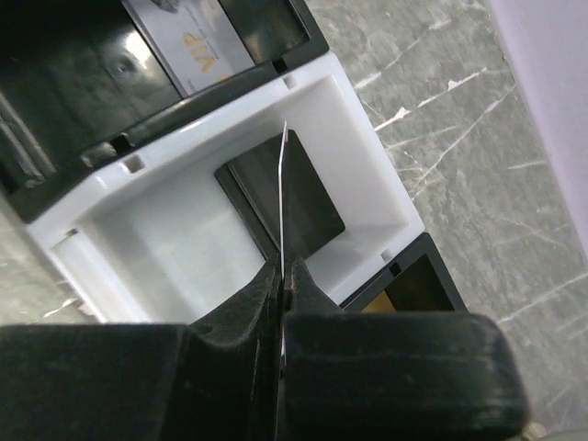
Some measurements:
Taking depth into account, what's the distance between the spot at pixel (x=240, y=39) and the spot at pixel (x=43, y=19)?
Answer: Roughly 4.5 inches
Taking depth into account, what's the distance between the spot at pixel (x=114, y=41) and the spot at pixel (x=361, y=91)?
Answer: Roughly 7.3 inches
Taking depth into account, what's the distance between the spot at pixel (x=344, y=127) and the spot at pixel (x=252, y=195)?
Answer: Roughly 3.1 inches
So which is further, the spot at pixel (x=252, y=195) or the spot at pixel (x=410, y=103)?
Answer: The spot at pixel (x=410, y=103)
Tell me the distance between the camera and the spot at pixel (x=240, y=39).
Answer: Roughly 9.8 inches
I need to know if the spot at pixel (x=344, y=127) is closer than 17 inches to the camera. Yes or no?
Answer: Yes
